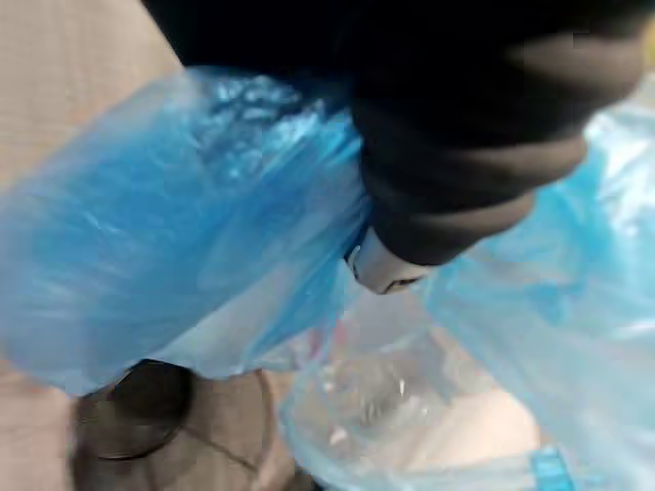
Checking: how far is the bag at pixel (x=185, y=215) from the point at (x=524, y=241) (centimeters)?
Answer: 10.6
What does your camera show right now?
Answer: A black ribbed gripper part with a pale tip is up against crinkled, see-through blue plastic, with a pale surface and a dark round object behind it.
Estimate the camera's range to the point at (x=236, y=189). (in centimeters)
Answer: 7.5
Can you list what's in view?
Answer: Blue plastic, clear plastic, a black ribbed gripper part, a dark round object, a pale surface.
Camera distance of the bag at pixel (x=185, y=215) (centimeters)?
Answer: 7.5
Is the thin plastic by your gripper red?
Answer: No, it's blue.
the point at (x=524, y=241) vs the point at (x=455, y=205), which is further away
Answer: point at (x=524, y=241)
